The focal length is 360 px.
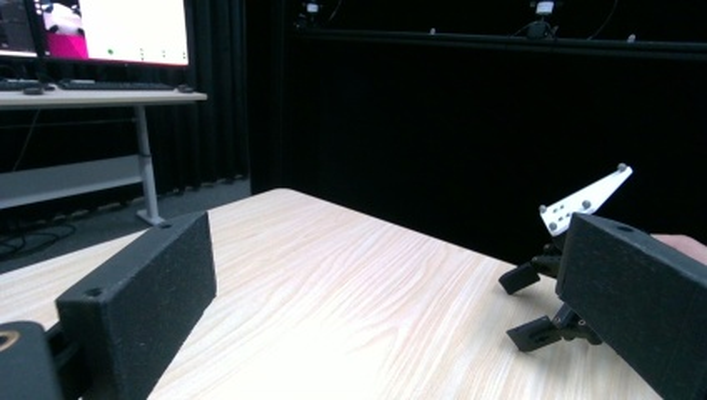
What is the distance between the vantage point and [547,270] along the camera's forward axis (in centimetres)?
39.0

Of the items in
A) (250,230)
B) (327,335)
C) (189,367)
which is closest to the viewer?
(189,367)

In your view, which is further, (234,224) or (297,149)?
(297,149)

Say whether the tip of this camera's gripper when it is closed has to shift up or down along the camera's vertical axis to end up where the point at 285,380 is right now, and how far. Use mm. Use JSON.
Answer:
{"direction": "down", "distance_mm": 136}

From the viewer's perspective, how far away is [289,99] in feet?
5.203

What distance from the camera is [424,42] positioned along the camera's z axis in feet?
3.961

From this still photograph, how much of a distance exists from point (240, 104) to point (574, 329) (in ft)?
8.586

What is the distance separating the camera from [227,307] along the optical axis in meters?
0.358

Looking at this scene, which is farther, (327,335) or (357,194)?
(357,194)

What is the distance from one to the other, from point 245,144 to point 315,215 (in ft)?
7.513

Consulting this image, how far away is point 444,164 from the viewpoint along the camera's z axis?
1.321 meters

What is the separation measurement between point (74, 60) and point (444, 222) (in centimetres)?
173.3

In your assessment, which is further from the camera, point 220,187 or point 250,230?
point 220,187

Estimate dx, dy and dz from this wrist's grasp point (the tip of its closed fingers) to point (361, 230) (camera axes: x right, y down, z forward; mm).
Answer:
(3, 41, 433)

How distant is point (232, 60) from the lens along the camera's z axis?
2.459 meters

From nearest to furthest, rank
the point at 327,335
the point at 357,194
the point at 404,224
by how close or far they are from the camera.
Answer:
the point at 327,335 → the point at 404,224 → the point at 357,194

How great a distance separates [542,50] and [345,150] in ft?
2.779

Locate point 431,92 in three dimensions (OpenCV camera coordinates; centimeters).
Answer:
(28.2, -38.0, 128.3)

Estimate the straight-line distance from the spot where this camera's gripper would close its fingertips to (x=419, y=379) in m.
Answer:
0.234

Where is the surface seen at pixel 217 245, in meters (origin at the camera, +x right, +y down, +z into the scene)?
(-0.175, 0.061, 0.471)

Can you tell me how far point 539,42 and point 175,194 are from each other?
224.5 cm

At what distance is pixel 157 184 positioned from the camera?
2290 mm

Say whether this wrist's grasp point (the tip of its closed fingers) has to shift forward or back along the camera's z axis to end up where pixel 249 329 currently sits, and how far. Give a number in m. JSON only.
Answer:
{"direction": "forward", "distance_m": 0.220}

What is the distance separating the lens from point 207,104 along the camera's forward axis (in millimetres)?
2391

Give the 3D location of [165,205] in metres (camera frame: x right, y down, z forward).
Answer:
(-1.163, 0.041, 2.251)

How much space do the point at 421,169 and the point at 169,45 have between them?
1.444 meters

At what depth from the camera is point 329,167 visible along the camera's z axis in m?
1.704
